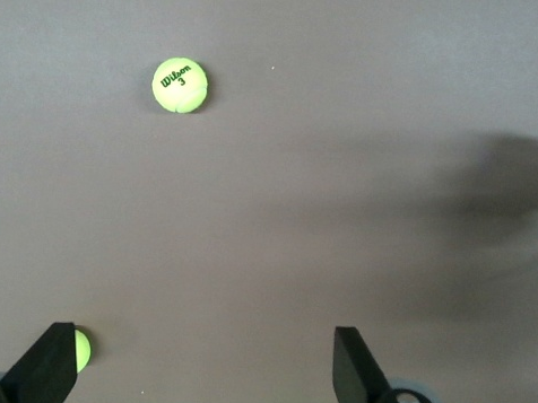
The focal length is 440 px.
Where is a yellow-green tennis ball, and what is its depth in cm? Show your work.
Position in the image: (180, 78)
Edges: (152, 85), (207, 85)
Size in pixels = 207 - 152 = 55 px
True size ~ 6.8 cm
Distance from the camera = focal length * true size / size in pixels = 440 * 6.8 / 55 = 54.4 cm
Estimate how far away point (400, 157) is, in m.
0.605
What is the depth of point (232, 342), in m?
0.667
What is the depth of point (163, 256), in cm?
63.9
